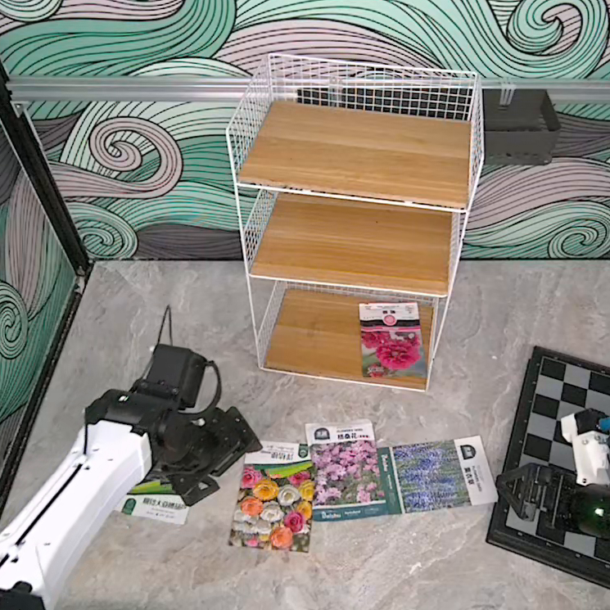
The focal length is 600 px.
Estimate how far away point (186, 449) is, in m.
0.69
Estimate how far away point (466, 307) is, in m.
1.16
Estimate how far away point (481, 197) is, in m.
1.17
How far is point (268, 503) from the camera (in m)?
0.91
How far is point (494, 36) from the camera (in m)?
0.92
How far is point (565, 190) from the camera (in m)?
1.15
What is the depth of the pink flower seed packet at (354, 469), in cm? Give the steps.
Edge pixels: (312, 473), (397, 465)
True size ≈ 13.5 cm
Size in the image = sqrt((397 - 312)^2 + (473 - 465)^2) = 85 px
Distance = focal length * true size / size in the image = 600 * 13.5 / 85 = 95.3 cm
